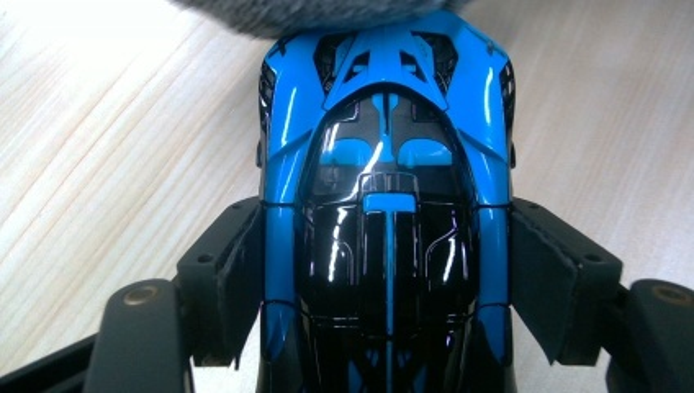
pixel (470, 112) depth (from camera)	8cm
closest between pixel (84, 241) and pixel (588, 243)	Pixel (588, 243)
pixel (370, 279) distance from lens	7cm
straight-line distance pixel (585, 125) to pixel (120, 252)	21cm
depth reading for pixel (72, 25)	18cm
